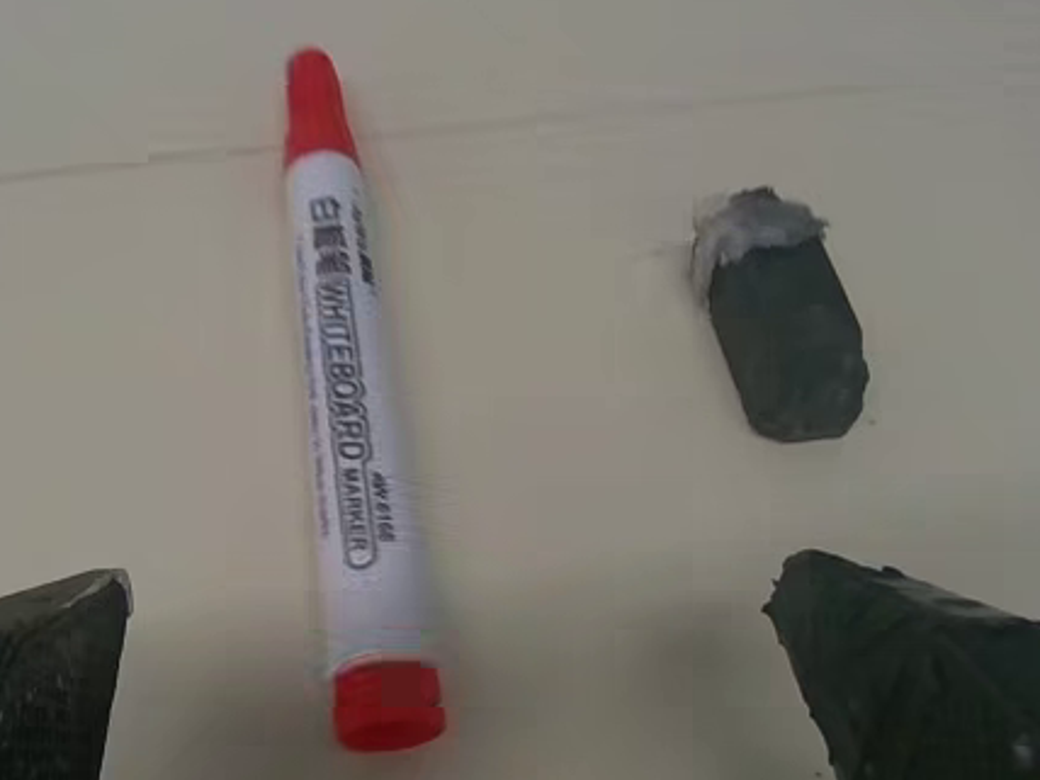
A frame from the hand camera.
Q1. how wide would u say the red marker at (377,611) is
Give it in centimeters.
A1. ~1.3 centimeters

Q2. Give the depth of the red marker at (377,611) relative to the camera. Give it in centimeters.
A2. ~12.5 centimeters

